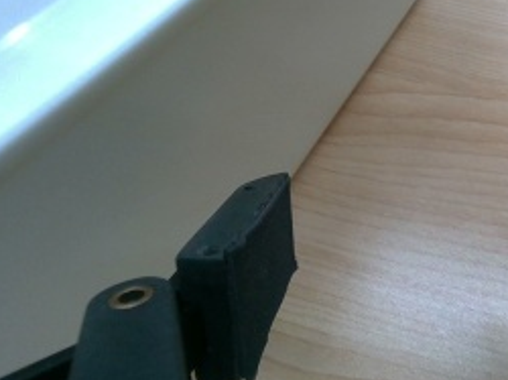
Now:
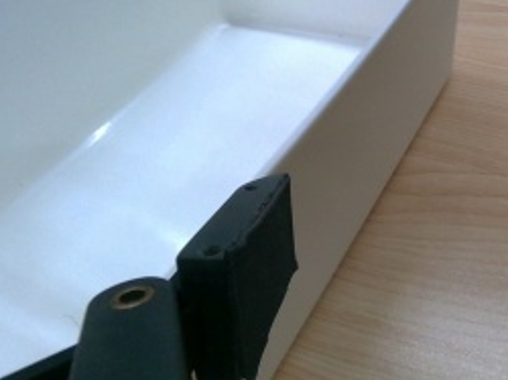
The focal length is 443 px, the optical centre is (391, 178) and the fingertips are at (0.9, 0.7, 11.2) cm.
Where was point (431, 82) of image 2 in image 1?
out of view
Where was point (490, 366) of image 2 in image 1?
[451, 303]
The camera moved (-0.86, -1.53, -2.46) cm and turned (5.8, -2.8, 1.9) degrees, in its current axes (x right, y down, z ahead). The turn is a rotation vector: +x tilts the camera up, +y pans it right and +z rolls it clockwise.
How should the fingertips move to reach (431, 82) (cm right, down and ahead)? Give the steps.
Same point in image 1: out of view, so can't triangulate
Depth ≈ 23.2 cm
Right of the camera = (x − centre x) × depth / focal length = (431 − 391) × 23.2 / 443 = 2.1 cm
Down from the camera = (y − centre y) × depth / focal length = (82 − 178) × 23.2 / 443 = -5.0 cm
Offset = (right, down, depth) − fingertips = (2.1, -5.0, 23.2) − (0.9, 0.7, 11.2) = (1.2, -5.7, 12.0) cm
Between the fingers? no
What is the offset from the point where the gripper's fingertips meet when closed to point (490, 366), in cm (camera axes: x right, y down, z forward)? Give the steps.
Same point in image 1: (451, 303)
Lens distortion: small, but there's too little parallax to triangulate reliably
Depth ≈ 16.1 cm
Right of the camera = (x − centre x) × depth / focal length = (490 − 391) × 16.1 / 443 = 3.6 cm
Down from the camera = (y − centre y) × depth / focal length = (366 − 178) × 16.1 / 443 = 6.8 cm
Offset = (right, down, depth) − fingertips = (3.6, 6.8, 16.1) − (0.9, 0.7, 11.2) = (2.7, 6.1, 4.9) cm
Between the fingers? no
